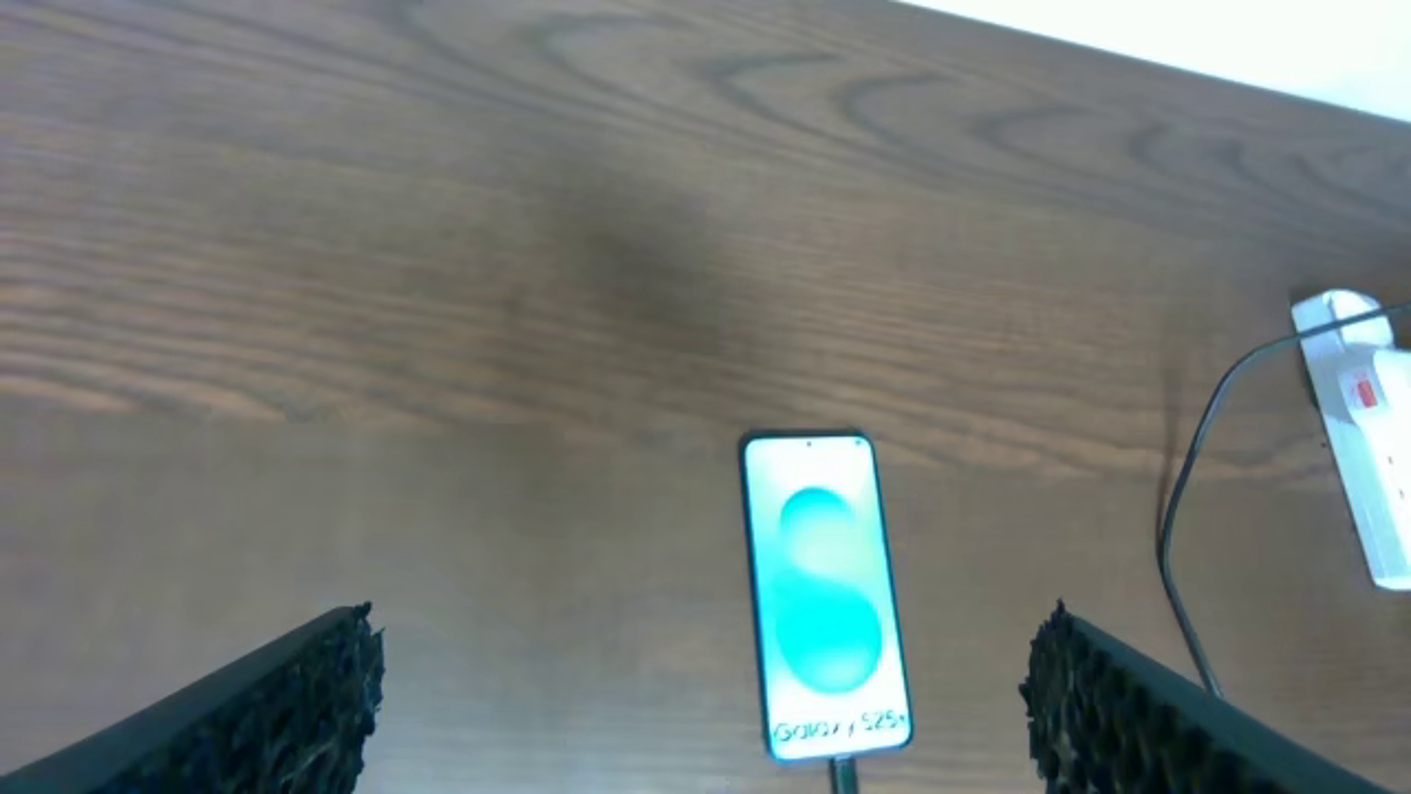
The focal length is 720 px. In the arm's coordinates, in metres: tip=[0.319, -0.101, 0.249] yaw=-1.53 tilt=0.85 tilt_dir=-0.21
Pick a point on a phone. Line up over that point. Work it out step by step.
Phone: at (834, 695)
Where the gripper would land: (556, 659)
Offset right in the image: about 0.133 m
Offset up in the image: about -0.015 m
Image right, in the arm's axes = (cos(yaw), sin(yaw)) = (cos(-1.53), sin(-1.53)) = (0.041, -0.999)
Image up, in the arm's axes = (-sin(yaw), cos(yaw)) = (0.999, 0.041)
Move = offset right * image right + offset up * image up = 0.133 * (0.041, -0.999) + (-0.015) * (0.999, 0.041) = (-0.010, -0.133) m
Goal = tip + move = (0.319, -0.101) + (-0.010, -0.133) = (0.309, -0.234) m
Distance to move = sqrt((-0.010)^2 + (-0.133)^2) = 0.133 m
Lined up already (within 0.02 m)? 0.133 >= 0.02, so no
